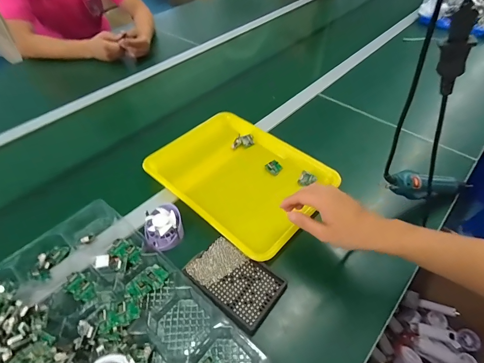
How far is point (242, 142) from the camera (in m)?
0.65
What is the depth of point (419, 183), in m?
0.50
